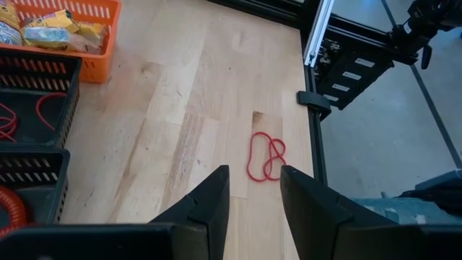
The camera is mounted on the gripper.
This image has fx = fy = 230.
On the screen, which way vertically is the orange basket at (92, 11) from the black basket at (37, 74)? Up or down?
A. down B. up
Answer: B
State whether the gripper appears to the left or right of the orange basket at (92, 11) in the photo.
A. left B. right
Answer: B
With the gripper held still, toward which side of the image should the black basket at (37, 74) be moved to come in line with it?
A. right B. left
Answer: A
